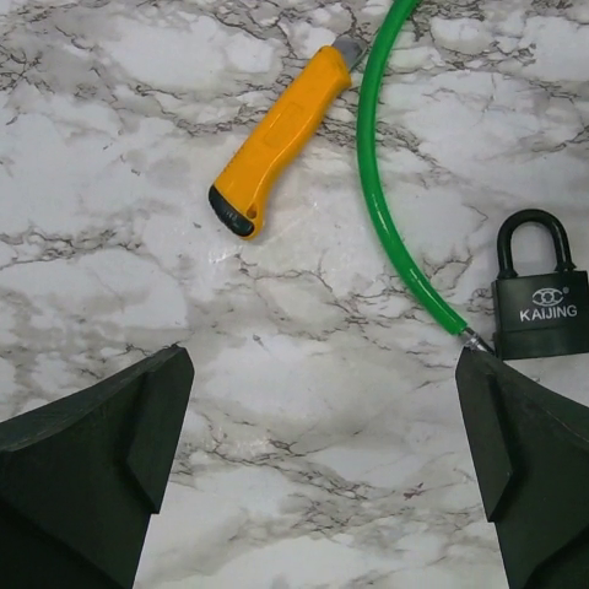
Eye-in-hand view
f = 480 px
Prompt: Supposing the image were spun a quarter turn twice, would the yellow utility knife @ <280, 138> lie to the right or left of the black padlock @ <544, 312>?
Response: right

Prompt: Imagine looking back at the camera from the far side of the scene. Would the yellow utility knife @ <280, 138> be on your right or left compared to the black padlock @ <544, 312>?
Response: right

